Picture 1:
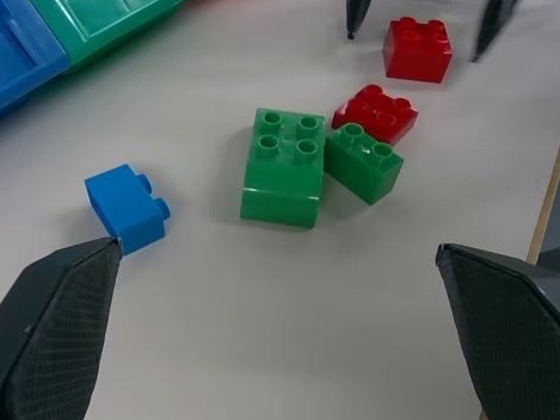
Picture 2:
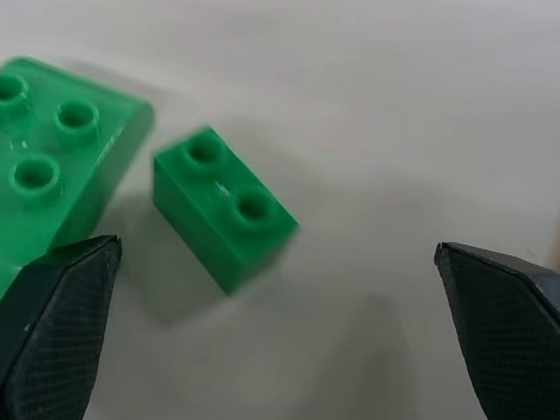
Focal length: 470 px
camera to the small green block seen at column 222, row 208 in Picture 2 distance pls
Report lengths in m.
0.096 metres.
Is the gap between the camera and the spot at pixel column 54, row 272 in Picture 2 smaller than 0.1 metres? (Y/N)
Y
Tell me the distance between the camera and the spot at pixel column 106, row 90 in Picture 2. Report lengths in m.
About 0.107 metres from the camera.
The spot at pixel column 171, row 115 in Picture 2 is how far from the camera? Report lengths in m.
0.125 metres, roughly.
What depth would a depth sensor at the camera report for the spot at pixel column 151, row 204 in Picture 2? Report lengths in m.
The spot at pixel column 151, row 204 in Picture 2 sits about 0.113 metres away.
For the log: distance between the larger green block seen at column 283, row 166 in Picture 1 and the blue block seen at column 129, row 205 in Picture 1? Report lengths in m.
roughly 0.064 metres
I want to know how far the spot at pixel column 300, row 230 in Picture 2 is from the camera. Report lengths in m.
I'd estimate 0.115 metres.
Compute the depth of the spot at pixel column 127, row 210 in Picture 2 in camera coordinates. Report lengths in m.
0.111 metres or so.
